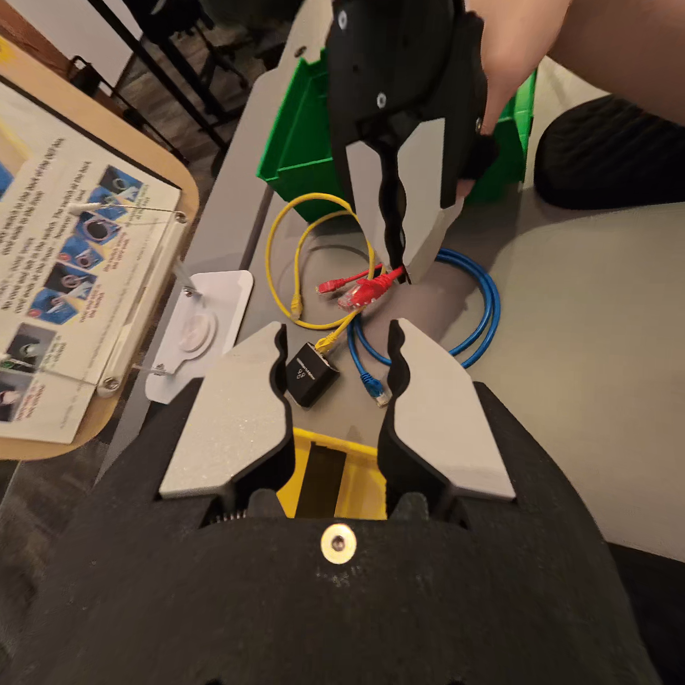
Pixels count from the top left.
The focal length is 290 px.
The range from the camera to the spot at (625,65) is 7 inches.
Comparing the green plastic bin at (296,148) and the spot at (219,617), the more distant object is the green plastic bin at (296,148).
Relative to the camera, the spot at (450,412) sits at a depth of 3 inches.
